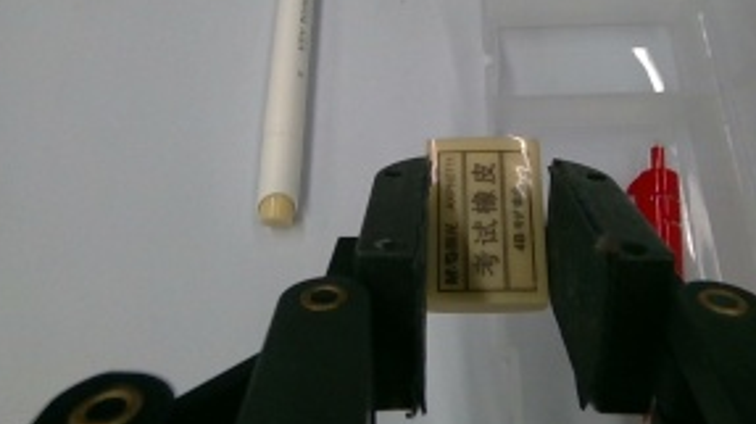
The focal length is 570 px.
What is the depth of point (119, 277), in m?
0.181
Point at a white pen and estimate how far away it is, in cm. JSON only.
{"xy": [285, 98], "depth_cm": 19.0}
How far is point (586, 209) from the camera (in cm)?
7.9
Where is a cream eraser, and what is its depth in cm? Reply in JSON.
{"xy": [488, 262], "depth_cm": 8.6}
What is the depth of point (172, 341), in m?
0.172
